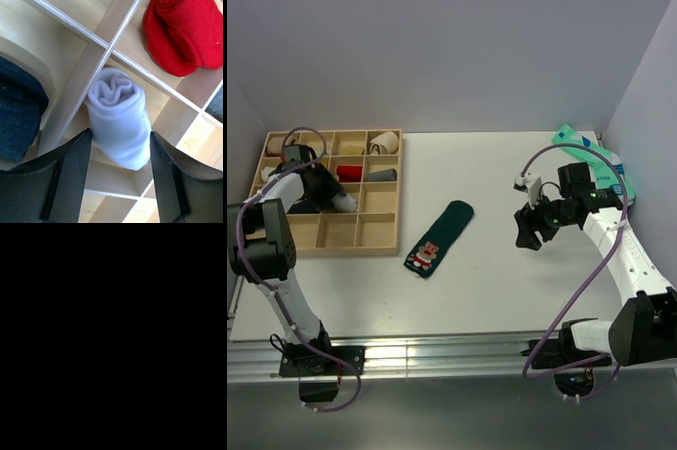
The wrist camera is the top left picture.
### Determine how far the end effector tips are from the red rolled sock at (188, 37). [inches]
4 inches

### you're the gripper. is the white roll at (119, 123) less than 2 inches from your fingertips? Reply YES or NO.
YES

